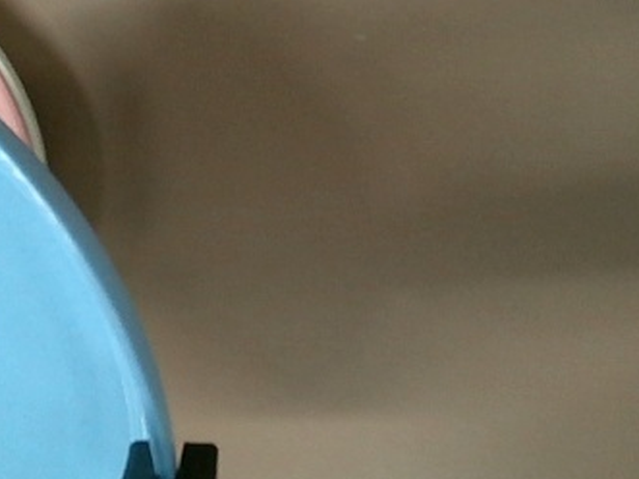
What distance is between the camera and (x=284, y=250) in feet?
1.116

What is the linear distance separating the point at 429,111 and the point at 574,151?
5.7 centimetres

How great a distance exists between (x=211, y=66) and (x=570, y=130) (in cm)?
14.3

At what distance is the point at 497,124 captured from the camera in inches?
11.77

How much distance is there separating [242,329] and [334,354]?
46mm

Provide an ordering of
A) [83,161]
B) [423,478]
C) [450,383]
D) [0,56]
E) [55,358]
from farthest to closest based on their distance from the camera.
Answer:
1. [423,478]
2. [450,383]
3. [83,161]
4. [0,56]
5. [55,358]

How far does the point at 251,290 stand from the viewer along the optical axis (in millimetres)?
353

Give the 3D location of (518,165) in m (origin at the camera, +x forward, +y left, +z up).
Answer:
(0.305, -0.077, 0.030)

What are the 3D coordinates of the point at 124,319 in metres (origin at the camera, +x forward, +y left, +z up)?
(0.136, 0.036, -0.015)

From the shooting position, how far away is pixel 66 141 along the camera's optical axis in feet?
1.087

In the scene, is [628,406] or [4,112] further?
[628,406]

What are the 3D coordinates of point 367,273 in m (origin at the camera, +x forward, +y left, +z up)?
(0.339, -0.021, -0.015)

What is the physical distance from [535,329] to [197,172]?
16.2cm

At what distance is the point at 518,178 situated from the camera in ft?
1.009

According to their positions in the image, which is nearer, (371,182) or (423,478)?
(371,182)

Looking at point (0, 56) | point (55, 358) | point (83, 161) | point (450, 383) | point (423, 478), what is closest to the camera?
point (55, 358)

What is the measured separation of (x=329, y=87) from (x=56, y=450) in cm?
18.4

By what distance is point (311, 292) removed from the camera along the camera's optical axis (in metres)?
0.348

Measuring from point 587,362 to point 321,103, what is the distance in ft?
0.531

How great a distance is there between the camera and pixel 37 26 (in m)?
0.308

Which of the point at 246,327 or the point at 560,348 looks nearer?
the point at 560,348

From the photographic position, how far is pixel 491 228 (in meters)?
0.320

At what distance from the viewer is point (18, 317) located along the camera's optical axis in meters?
0.157
